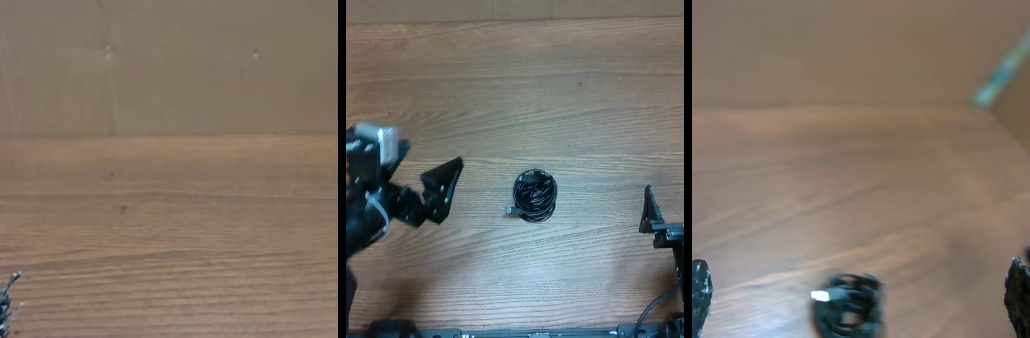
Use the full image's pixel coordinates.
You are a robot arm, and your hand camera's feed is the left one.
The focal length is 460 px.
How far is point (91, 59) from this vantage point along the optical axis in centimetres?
61.7

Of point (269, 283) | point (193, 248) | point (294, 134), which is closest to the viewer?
point (269, 283)

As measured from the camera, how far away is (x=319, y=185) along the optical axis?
493 mm

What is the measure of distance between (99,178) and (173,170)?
0.085m

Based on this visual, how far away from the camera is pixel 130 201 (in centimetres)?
49.6

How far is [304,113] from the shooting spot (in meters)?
0.600

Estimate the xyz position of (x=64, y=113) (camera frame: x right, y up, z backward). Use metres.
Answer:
(-0.143, 0.077, -0.659)

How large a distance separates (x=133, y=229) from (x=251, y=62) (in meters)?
0.274

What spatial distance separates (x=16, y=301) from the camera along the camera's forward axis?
0.378 metres

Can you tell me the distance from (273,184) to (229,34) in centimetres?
20.3

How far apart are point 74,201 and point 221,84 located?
0.799 feet

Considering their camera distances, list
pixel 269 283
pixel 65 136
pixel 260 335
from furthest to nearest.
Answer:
pixel 65 136 > pixel 269 283 > pixel 260 335

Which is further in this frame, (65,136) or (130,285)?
(65,136)

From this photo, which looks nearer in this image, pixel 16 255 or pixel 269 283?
pixel 269 283

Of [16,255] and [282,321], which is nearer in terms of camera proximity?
[282,321]

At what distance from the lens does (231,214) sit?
460 millimetres

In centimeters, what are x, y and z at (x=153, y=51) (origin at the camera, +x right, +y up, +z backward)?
(-1.9, 15.2, -59.7)

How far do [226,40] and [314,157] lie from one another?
185 mm

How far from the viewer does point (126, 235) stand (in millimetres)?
444

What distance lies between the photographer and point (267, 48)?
57.0 centimetres

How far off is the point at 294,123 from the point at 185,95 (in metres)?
0.153

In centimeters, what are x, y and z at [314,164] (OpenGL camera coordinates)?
(17.6, 0.5, -53.8)

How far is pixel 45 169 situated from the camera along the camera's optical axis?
0.581 meters
